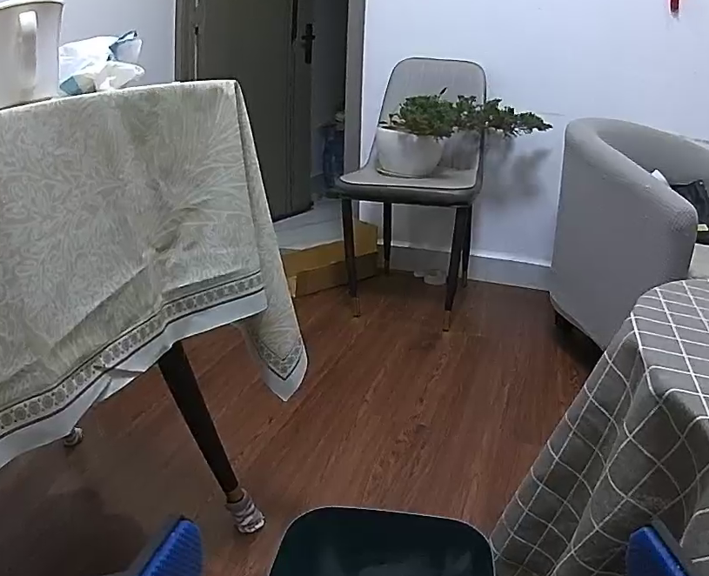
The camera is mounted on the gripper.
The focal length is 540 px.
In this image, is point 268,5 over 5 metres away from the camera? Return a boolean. false
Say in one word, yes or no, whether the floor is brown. Yes
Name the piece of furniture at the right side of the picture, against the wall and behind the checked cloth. It is a grey armchair.
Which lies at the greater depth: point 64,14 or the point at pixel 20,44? Of point 64,14 and the point at pixel 20,44, the one with the larger depth is point 64,14.
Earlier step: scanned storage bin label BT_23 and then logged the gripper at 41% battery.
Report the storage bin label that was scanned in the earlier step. BT_23
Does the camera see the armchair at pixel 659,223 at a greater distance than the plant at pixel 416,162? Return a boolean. false
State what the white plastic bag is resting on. The white plastic bag is on the table with the leafy-patterned tablecloth.
